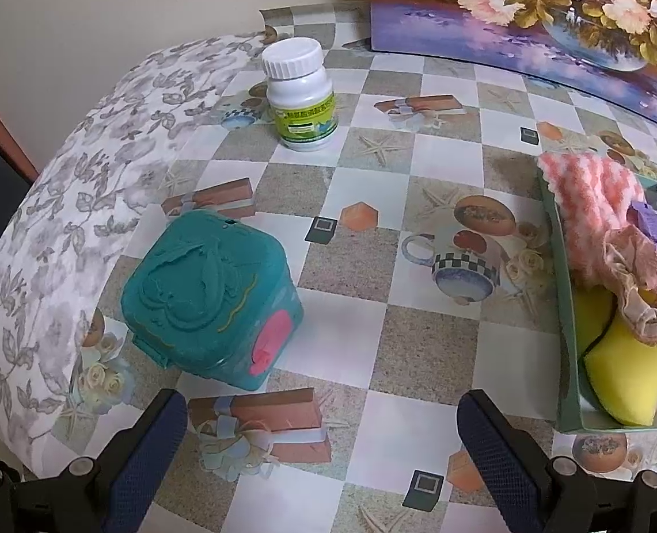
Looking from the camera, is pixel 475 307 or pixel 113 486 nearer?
pixel 113 486

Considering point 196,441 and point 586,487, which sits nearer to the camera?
point 586,487

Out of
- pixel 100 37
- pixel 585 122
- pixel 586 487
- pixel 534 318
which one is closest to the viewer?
pixel 586 487

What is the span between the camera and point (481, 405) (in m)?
0.09

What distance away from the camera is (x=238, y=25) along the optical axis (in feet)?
1.71

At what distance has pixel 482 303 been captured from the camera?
0.23 meters

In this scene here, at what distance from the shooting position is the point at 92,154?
0.41 metres

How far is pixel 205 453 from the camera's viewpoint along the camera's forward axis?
8.00 inches

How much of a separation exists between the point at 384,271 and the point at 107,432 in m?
0.25

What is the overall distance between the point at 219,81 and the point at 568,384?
0.52m

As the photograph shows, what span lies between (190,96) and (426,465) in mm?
503

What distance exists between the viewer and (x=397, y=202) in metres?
0.28

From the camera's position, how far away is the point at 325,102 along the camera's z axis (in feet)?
0.94

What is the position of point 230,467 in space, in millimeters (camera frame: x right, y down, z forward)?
(-64, 130, 197)

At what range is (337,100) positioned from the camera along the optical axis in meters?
0.37

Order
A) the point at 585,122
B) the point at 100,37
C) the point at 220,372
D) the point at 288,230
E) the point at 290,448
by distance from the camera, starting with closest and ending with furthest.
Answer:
the point at 220,372, the point at 290,448, the point at 288,230, the point at 585,122, the point at 100,37

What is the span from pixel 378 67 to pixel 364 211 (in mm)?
242

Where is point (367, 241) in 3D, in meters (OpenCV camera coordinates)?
(0.030, -0.019, 0.269)

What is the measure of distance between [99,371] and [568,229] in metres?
0.39

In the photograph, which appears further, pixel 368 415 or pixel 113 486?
pixel 368 415

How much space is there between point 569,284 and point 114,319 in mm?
357

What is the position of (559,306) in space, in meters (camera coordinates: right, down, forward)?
(0.170, 0.026, 0.219)

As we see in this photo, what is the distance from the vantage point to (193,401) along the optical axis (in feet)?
0.73
